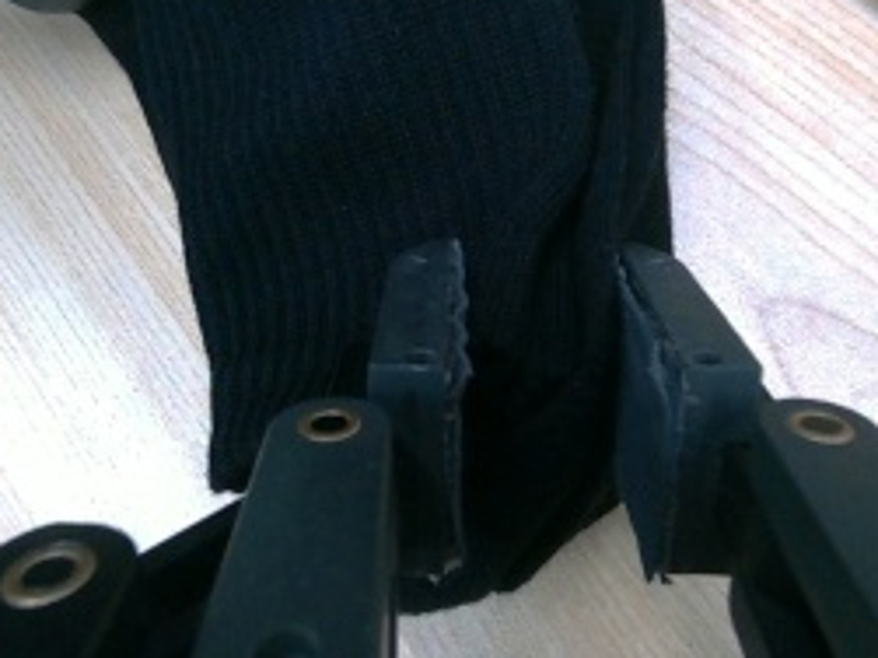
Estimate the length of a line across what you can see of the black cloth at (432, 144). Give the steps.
Physical size ≈ 7.2 cm
Edge pixels: (183, 235), (663, 61)
Size in pixels = √((663 - 183)² + (235 - 61)²) = 511 px
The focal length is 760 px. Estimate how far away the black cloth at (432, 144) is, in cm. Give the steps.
Depth = focal length × physical size / size in pixels = 760 × 7.2 / 511 = 10.7 cm
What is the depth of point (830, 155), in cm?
12.6
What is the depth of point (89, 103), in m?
0.15
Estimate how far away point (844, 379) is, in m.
0.12
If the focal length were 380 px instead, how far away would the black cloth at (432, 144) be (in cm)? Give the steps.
Depth = focal length × physical size / size in pixels = 380 × 7.2 / 511 = 5.4 cm
